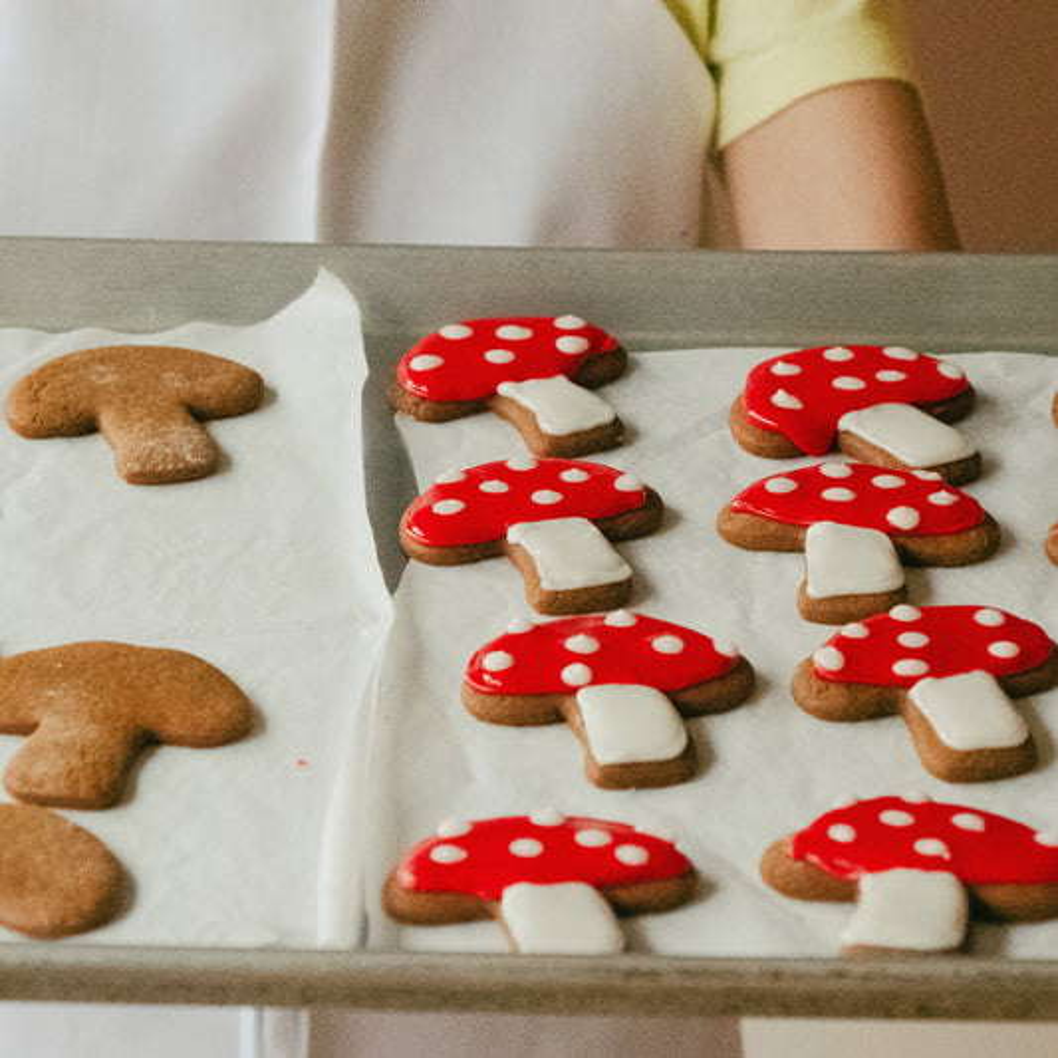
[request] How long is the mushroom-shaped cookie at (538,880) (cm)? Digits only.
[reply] 8.1
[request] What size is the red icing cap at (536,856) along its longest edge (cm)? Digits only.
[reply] 7.4
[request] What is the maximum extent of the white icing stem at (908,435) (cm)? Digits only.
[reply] 4.5
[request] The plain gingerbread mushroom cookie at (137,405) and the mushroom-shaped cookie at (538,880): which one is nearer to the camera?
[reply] mushroom-shaped cookie
